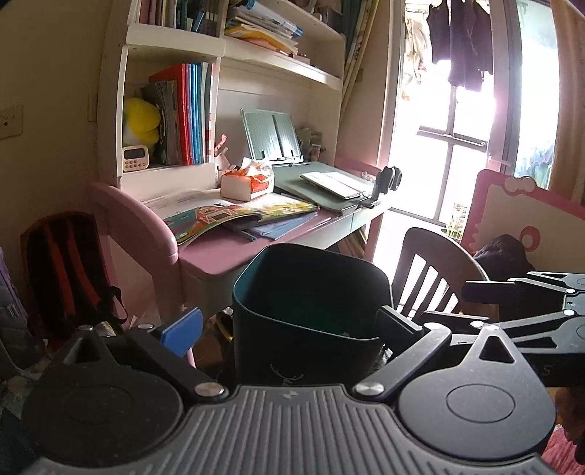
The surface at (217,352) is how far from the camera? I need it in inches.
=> about 37.6 in
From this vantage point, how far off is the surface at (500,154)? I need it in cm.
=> about 101.8 cm
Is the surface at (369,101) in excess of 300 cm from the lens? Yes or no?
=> no
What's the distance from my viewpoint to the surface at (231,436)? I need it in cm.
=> about 4.4 cm
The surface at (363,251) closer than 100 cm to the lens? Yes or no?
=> no
